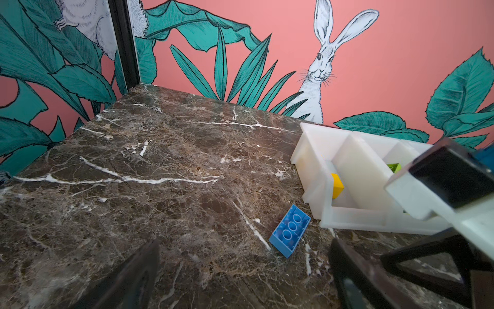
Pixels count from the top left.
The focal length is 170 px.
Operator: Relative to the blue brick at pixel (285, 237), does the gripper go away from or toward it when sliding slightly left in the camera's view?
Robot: away from
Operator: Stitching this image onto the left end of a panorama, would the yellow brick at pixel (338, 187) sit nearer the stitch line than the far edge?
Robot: yes
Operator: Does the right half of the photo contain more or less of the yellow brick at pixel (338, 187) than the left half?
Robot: more
